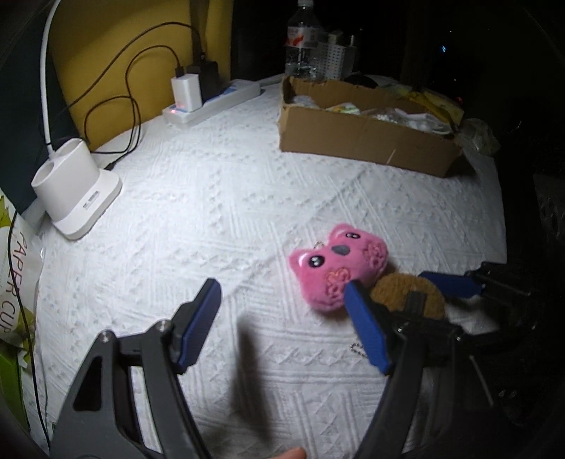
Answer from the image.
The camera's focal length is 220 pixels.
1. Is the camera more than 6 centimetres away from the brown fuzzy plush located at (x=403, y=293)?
yes
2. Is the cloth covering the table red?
No, it is white.
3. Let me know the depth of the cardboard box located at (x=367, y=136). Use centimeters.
22.3 centimetres
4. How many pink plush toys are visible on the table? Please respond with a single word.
One
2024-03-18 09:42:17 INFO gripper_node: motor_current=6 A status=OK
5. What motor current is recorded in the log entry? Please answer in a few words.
6 A
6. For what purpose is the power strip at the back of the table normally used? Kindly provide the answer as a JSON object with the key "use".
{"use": "supplying electricity to several plugged-in devices"}
